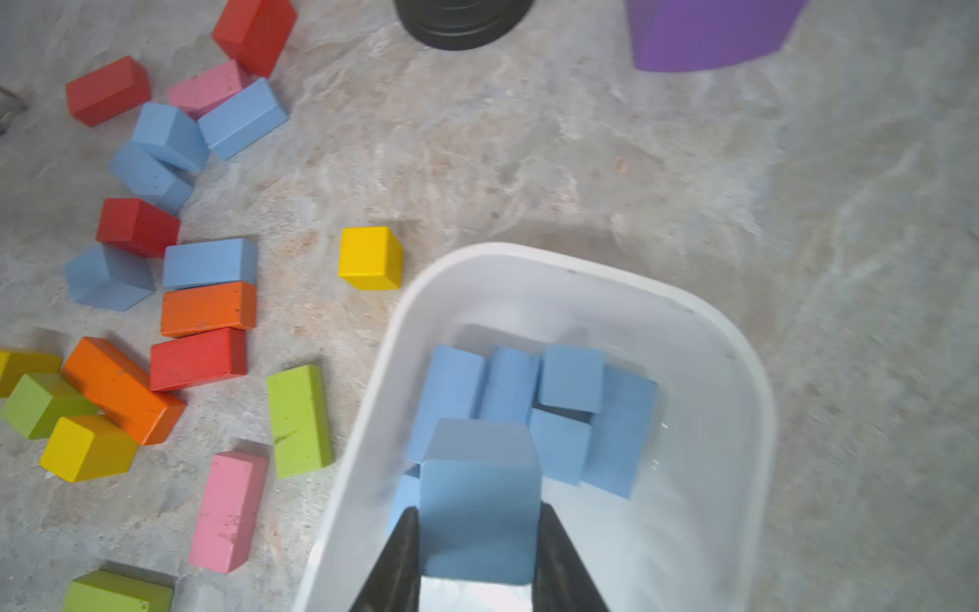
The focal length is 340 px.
Question: If someone named the wrong side of the blue cube at (481, 468) for the green brick at (297, 398) from the camera's view, which side would a correction say: right or left?
Answer: Left

Question: If the blue cube at (481, 468) were mistakenly moved to exactly where the green brick at (297, 398) is, would it shift to the right or left?
Answer: Left

Question: Which side should I shove the pink block at (236, 481) from, right or left, so it slides out of the frame across the closer side edge?
Answer: Right

